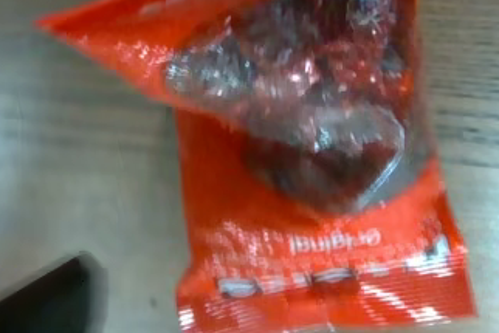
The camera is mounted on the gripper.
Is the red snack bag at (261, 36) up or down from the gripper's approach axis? up
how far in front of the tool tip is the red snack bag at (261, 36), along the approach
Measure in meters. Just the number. 0.048
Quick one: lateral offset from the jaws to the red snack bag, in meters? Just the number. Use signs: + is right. -0.012
